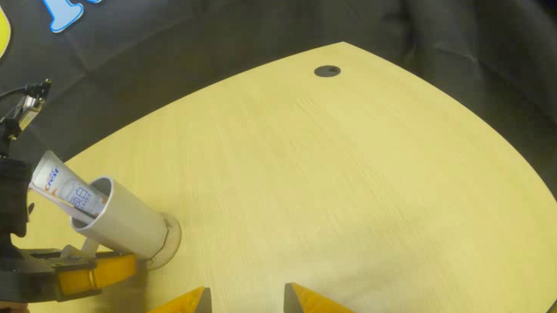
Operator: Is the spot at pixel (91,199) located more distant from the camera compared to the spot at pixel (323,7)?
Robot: No
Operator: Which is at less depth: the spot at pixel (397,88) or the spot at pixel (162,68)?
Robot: spot at pixel (397,88)
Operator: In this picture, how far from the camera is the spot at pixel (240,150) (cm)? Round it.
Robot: 36
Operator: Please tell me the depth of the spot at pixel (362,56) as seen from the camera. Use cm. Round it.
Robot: 52
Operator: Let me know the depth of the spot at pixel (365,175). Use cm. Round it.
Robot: 28
